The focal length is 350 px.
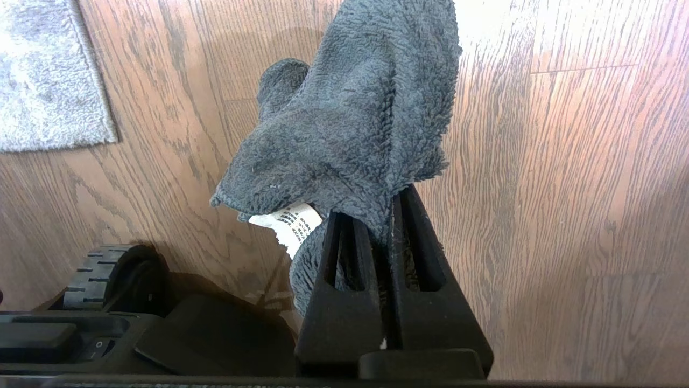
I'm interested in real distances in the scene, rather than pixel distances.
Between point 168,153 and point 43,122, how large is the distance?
0.462 ft

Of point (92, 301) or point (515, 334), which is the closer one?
point (92, 301)

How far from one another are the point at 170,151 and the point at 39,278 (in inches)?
12.69

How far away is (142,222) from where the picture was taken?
487 mm

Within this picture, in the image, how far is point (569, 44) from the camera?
1.226 feet

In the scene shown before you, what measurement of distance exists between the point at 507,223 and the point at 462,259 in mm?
78

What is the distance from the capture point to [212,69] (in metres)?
0.401

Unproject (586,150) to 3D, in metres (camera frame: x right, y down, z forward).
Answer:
(0.293, -0.054, 0.417)

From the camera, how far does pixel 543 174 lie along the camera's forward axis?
16.98 inches

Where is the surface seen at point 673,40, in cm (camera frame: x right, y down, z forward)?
(35.1, -16.5, 36.9)

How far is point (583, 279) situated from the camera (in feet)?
1.614

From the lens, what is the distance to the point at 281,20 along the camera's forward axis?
376 mm

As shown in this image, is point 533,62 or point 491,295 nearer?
point 533,62

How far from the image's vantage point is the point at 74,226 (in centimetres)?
49.3

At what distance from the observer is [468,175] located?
43.6 cm

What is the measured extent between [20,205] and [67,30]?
263mm

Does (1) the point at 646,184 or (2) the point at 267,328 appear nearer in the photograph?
(1) the point at 646,184

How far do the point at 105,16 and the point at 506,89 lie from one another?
1.499ft

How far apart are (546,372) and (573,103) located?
1.441ft

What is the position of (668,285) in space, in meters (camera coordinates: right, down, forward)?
(0.463, 0.131, 0.492)

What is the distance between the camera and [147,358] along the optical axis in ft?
1.097
